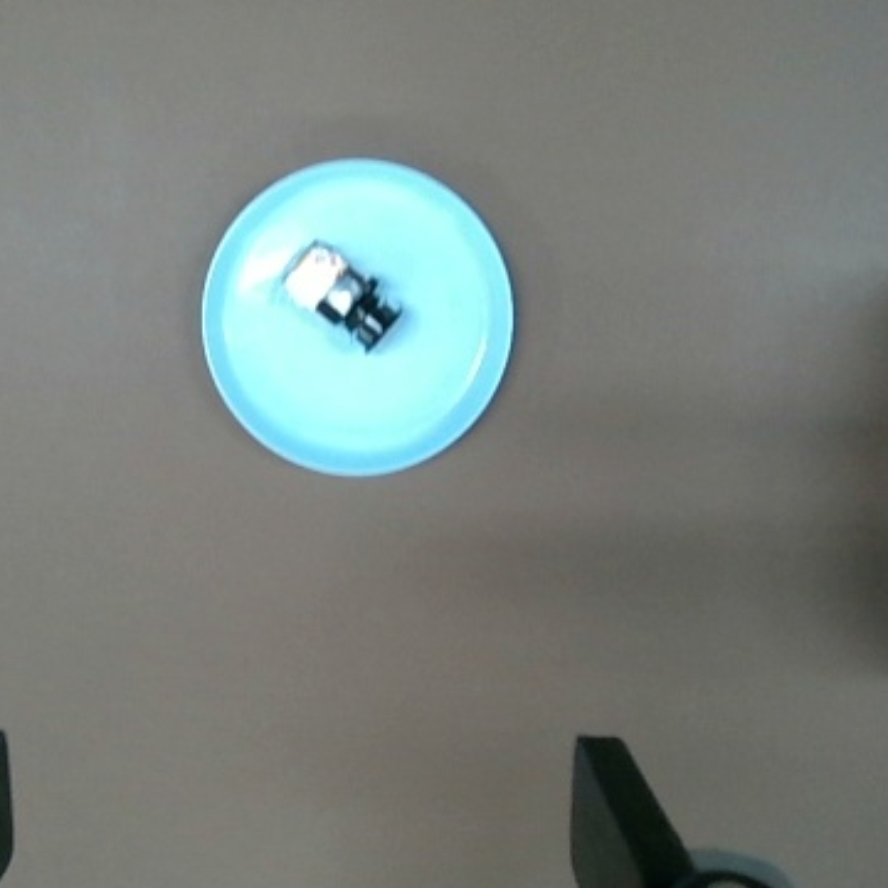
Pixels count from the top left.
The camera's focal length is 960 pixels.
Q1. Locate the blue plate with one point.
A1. <430, 381>

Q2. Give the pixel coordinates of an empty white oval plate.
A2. Not in view

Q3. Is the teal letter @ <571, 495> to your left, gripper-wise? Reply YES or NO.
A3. No teal letter in view

